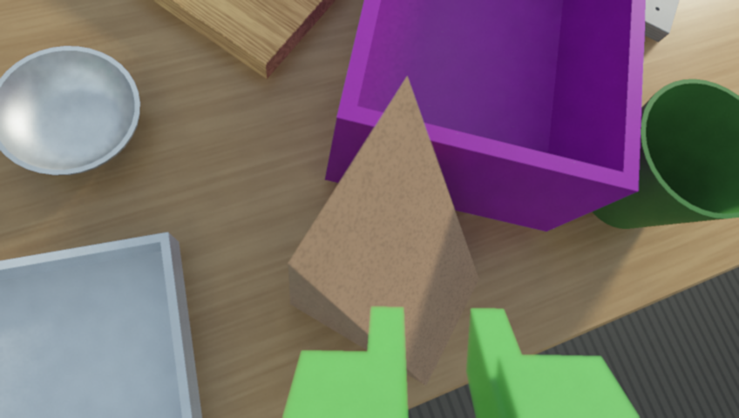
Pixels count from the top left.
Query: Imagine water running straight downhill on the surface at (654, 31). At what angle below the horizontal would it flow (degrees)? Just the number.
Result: 89
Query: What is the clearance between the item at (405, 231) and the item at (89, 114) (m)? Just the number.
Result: 0.140
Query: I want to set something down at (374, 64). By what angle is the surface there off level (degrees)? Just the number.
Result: 0
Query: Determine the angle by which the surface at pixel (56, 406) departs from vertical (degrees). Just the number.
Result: 90
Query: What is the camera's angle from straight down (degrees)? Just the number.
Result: 17
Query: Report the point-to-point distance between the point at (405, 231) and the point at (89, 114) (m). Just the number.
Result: 0.245
